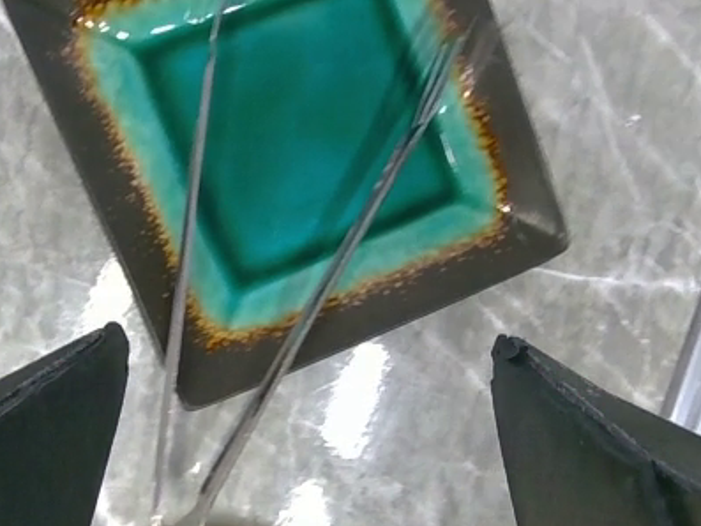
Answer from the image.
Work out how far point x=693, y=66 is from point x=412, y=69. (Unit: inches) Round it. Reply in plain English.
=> I get 6 in.
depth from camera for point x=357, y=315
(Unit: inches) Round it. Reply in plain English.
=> 13 in.
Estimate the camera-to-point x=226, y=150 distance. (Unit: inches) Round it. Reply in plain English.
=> Estimated at 13 in.
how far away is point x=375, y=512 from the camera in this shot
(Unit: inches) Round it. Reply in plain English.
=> 14 in or so.
